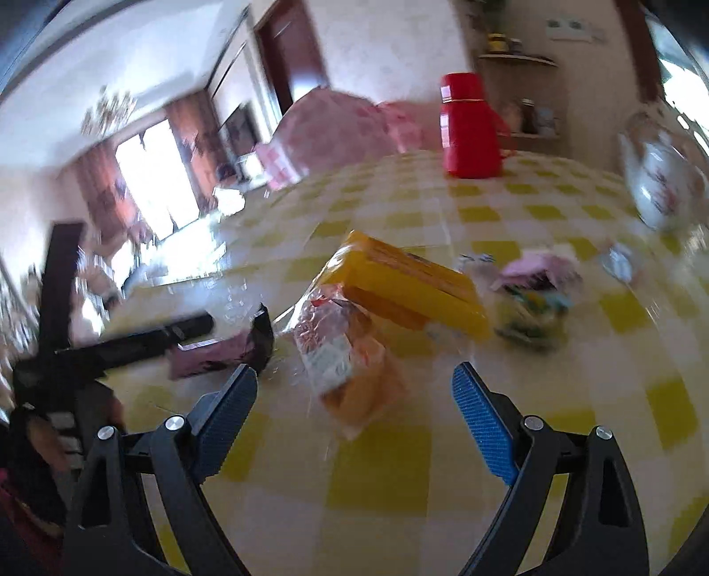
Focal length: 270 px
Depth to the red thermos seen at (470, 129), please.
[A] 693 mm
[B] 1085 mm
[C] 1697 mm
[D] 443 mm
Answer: D
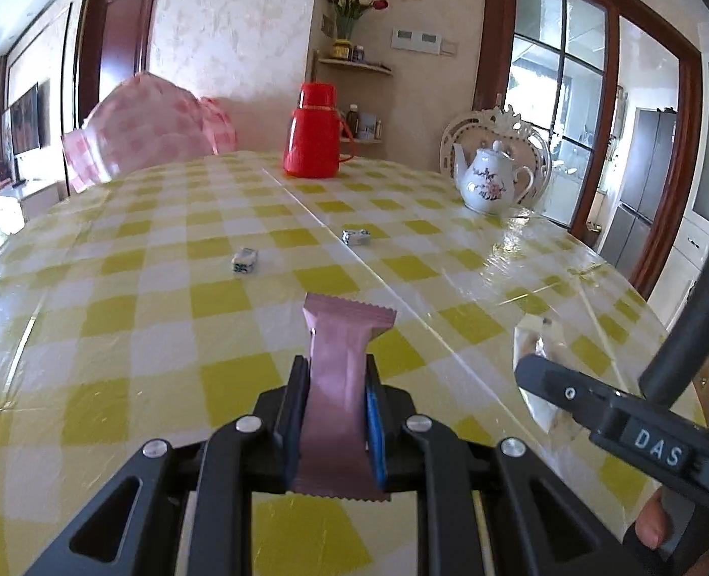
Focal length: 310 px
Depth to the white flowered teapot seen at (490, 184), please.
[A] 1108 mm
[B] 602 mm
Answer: B
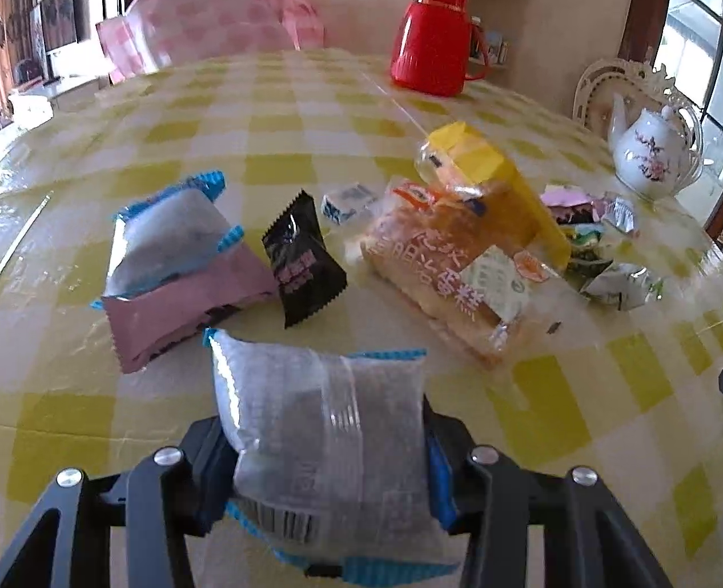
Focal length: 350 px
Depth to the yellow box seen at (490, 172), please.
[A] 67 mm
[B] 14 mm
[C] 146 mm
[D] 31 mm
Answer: C
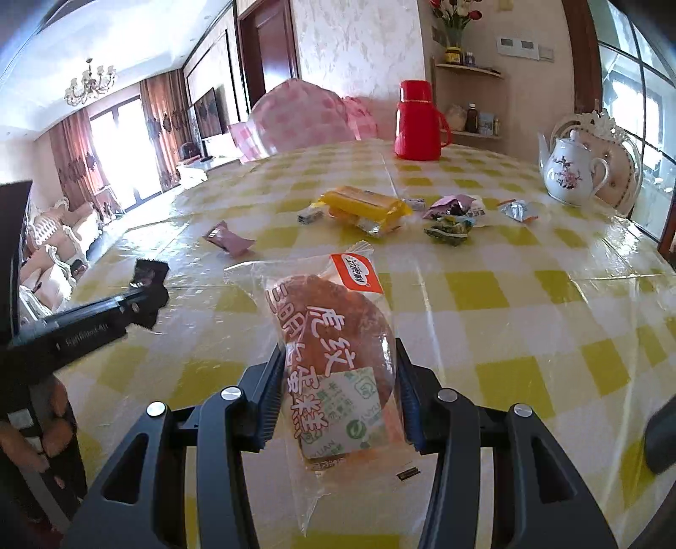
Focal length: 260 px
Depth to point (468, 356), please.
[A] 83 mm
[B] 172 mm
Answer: B
